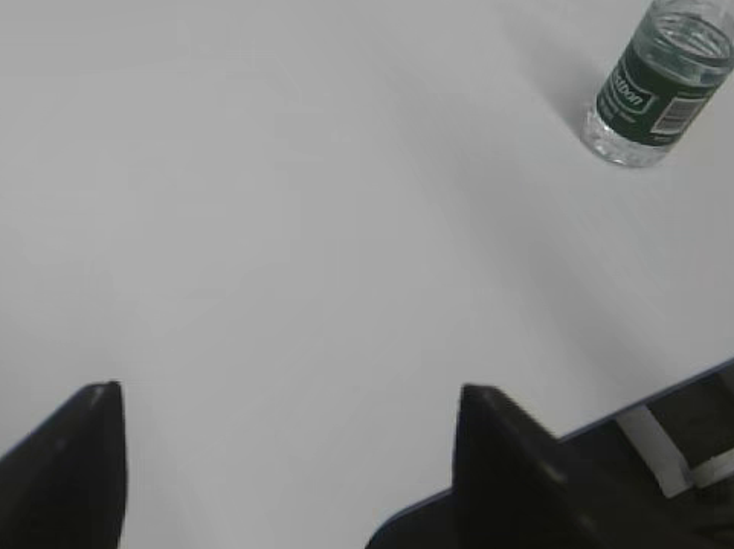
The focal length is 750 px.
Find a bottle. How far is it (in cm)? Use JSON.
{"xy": [663, 89], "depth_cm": 44.8}
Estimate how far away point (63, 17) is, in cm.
55.5
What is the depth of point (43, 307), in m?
0.41
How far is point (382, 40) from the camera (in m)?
0.57
